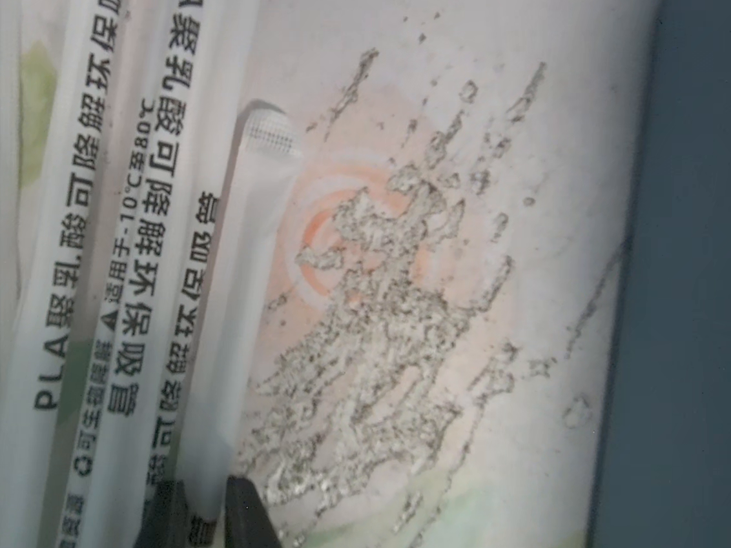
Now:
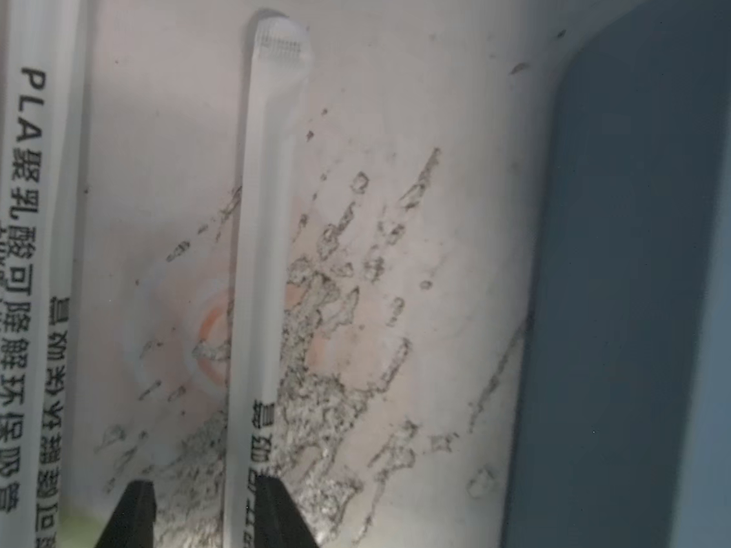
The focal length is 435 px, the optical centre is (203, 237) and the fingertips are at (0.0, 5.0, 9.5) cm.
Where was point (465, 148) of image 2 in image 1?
[569, 65]
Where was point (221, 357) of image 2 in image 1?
[325, 265]
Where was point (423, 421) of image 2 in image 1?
[522, 344]
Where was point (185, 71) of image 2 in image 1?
out of view
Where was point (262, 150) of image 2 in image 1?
[376, 48]
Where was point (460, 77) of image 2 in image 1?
out of view
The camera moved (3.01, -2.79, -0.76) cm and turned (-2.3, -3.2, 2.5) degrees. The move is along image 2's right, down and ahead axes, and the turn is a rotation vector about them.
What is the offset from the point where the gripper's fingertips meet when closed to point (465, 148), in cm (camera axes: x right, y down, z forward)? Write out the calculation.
In image 1: (569, 65)
Lens distortion: small
Without the rotation = (569, 65) rotated by (2.3, 3.2, -2.5) degrees = (611, 17)
Parallax in x = 611 − 465 = 146 px
Pixels from centre = 611 − 203 = 408 px
Depth = (focal length × move right − pixels from centre × move ahead) / parallax = (435 × 3.01 − 408 × (-0.76)) / 146 = (1309.35 − (-310.08)) / 146 = 1619.43 / 146 = 11.1 cm
Right of the camera = (x − centre x) × depth / focal length = (465 − 203) × 11.1 / 435 = 6.7 cm
Down from the camera = (y − centre y) × depth / focal length = (148 − 237) × 11.1 / 435 = -2.3 cm
Offset = (right, down, depth) − fingertips = (6.7, -2.3, 11.1) − (0.0, 5.0, 9.5) = (6.7, -7.3, 1.6) cm
Between the fingers? no
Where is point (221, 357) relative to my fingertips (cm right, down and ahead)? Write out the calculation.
In image 1: (325, 265)
Lens distortion: small
Without the rotation = (325, 265) rotated by (2.3, 3.2, -2.5) degrees = (352, 242)
Parallax in x = 352 − 221 = 131 px
Pixels from centre = 352 − 203 = 149 px
Depth = (focal length × move right − pixels from centre × move ahead) / parallax = (435 × 3.01 − 149 × (-0.76)) / 131 = (1309.35 − (-113.24)) / 131 = 1422.59 / 131 = 10.9 cm
Right of the camera ≈ 0.5 cm
Down from the camera ≈ 2.8 cm
Offset = (right, down, depth) − fingertips = (0.5, 2.8, 10.9) − (0.0, 5.0, 9.5) = (0.5, -2.2, 1.4) cm
Between the fingers? no
